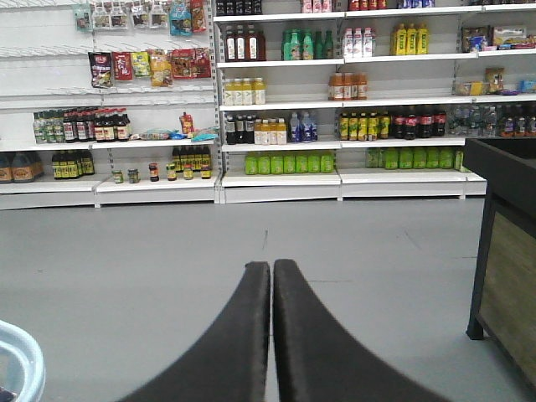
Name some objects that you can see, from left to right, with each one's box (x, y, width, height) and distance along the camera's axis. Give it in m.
snack bag: [88, 52, 24, 36], 3.228 m
small glass jar: [112, 170, 12, 14], 3.229 m
snack bag: [112, 52, 21, 29], 3.261 m
small glass jar: [128, 168, 12, 15], 3.190 m
snack bag: [131, 52, 20, 25], 3.234 m
small glass jar: [149, 162, 10, 20], 3.214 m
small glass jar: [166, 162, 11, 19], 3.194 m
small glass jar: [183, 163, 10, 17], 3.226 m
small glass jar: [200, 164, 11, 15], 3.216 m
white store shelf: [214, 12, 131, 11], 2.887 m
white store shelf: [219, 100, 124, 11], 3.015 m
white store shelf: [222, 141, 119, 11], 3.079 m
green bottle: [314, 30, 9, 29], 3.132 m
green bottle: [322, 30, 11, 29], 3.146 m
white store shelf: [340, 137, 125, 11], 3.035 m
yellow bottle: [394, 23, 13, 32], 2.922 m
yellow bottle: [406, 23, 11, 32], 2.915 m
yellow bottle: [416, 23, 13, 31], 2.936 m

